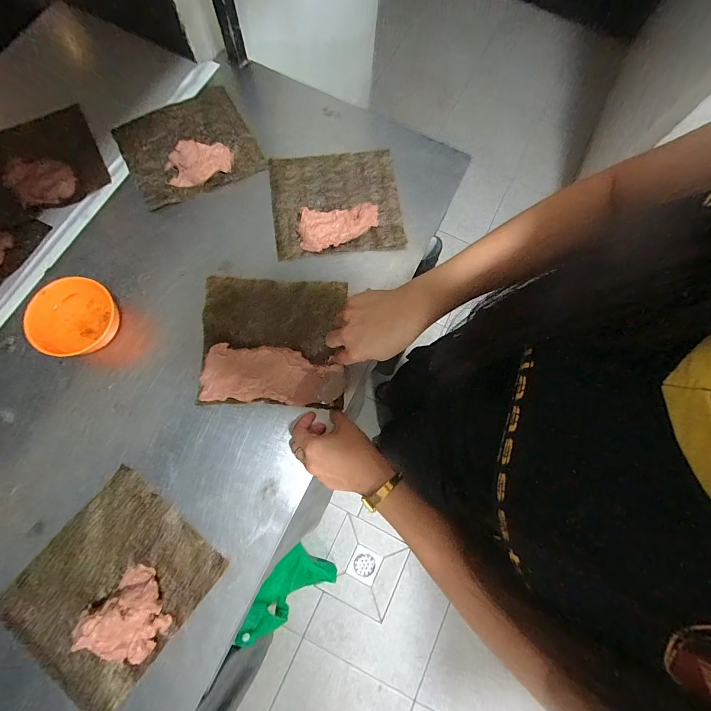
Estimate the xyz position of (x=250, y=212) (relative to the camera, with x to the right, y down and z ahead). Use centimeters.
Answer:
(-16.7, -22.8, 53.6)

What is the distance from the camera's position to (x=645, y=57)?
1.289 meters

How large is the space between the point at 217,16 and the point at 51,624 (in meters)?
0.883

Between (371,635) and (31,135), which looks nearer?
(31,135)

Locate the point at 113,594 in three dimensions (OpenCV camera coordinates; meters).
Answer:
(-0.280, 0.276, 0.391)

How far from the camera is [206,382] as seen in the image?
458mm

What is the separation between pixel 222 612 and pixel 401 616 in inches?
38.18

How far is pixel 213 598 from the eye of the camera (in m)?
0.402

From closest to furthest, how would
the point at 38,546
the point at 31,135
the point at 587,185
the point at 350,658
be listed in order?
1. the point at 587,185
2. the point at 38,546
3. the point at 31,135
4. the point at 350,658

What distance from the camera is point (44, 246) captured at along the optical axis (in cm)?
51.1

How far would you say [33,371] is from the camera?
0.453m

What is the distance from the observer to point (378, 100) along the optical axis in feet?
5.759

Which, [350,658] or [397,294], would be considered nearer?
[397,294]

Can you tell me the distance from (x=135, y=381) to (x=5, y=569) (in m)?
0.253

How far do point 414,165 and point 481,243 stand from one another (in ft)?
1.052

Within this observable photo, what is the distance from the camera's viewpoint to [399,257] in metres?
0.533

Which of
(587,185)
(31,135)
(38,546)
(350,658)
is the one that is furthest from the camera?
(350,658)

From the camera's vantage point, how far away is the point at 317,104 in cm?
58.8

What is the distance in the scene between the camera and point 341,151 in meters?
0.581

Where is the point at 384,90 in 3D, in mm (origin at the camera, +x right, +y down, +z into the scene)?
(146, -1352, 1723)

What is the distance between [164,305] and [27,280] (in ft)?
0.651

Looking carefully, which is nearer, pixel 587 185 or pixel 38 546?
pixel 587 185

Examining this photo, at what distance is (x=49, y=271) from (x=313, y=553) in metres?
1.069
